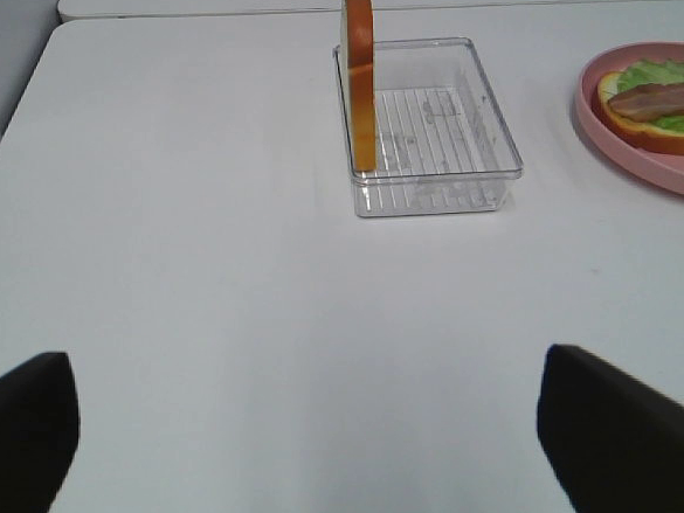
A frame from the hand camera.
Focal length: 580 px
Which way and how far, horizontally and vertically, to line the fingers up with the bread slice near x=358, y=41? Lining up the fingers on the bread slice near x=358, y=41 means moving them 4.3 cm right and 5.6 cm up.
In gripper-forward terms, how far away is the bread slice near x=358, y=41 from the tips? Looking down the gripper's axis, the fingertips are behind the bread slice near x=358, y=41 by 35.7 cm.
